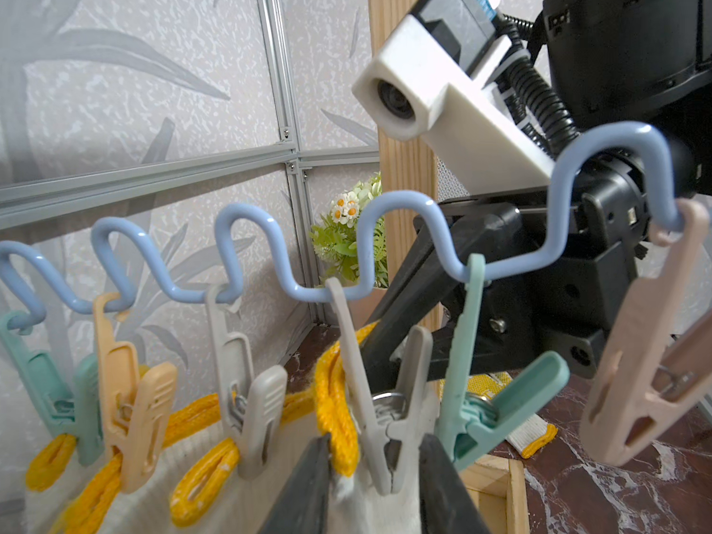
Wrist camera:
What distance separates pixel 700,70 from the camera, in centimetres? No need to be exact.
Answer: 13 centimetres
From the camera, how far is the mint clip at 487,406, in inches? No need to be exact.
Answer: 4 inches
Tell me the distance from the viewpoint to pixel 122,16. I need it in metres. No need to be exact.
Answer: 0.39 metres
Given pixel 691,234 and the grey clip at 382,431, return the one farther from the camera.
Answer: The grey clip at 382,431
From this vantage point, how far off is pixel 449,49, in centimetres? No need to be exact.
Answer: 12 centimetres
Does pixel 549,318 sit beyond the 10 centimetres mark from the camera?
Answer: Yes
